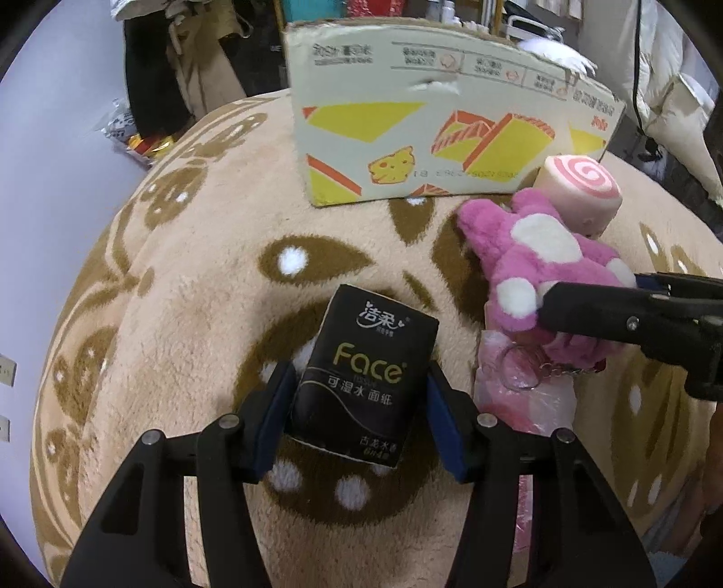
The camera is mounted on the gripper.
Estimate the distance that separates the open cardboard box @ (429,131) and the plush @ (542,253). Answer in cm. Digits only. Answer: 8.7
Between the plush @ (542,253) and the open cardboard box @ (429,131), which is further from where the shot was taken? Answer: open cardboard box
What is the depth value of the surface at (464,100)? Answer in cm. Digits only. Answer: 11.3
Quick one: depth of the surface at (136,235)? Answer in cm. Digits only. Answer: 19.9
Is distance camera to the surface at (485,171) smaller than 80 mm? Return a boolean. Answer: false
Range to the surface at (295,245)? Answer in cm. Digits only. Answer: 16.2
